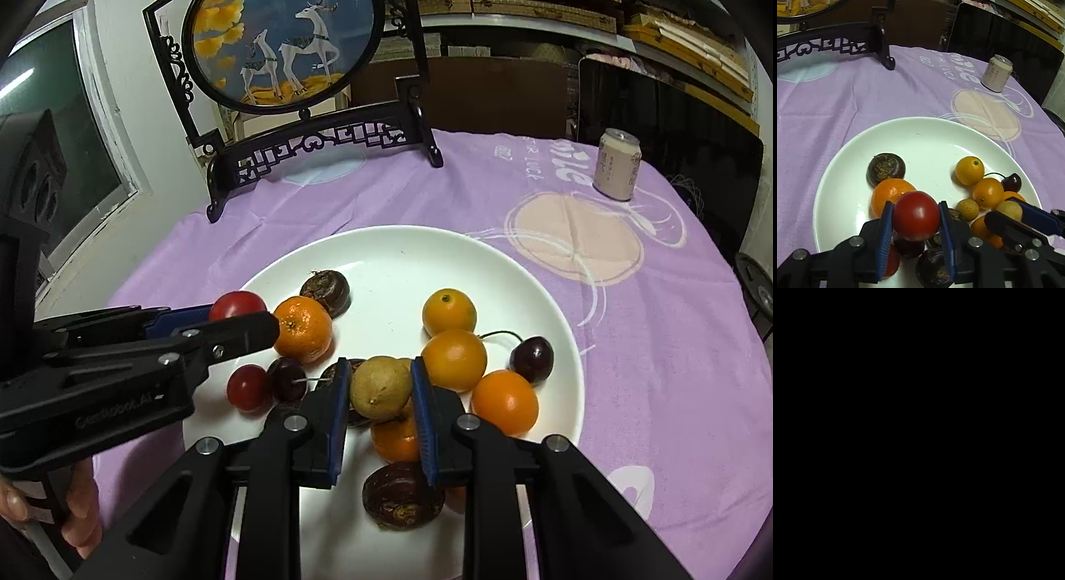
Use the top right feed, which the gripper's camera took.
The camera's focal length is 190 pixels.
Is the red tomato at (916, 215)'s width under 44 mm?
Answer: Yes.
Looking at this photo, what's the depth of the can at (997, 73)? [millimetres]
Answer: 408
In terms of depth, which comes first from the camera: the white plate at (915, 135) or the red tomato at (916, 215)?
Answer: red tomato
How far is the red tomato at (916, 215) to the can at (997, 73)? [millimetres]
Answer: 439
